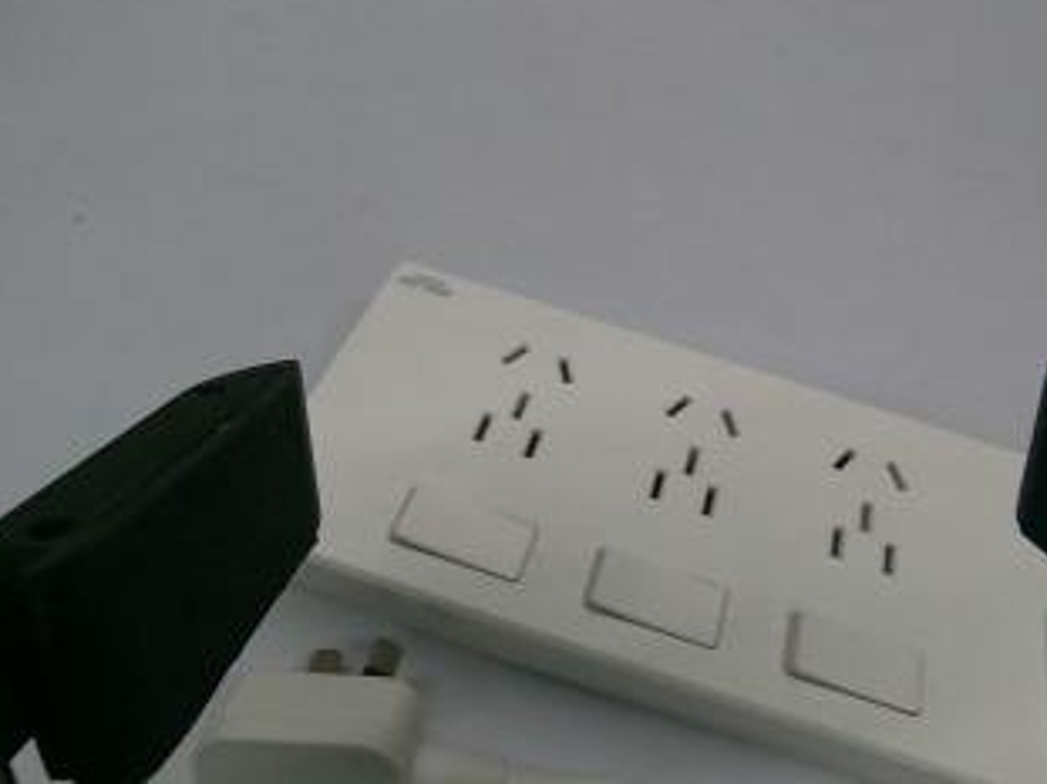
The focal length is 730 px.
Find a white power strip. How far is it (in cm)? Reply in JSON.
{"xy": [685, 533], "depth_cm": 16.8}
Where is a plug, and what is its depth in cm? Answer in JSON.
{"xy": [318, 725], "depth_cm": 12.5}
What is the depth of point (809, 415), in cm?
19.2
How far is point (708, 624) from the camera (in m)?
0.156
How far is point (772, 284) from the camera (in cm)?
25.0
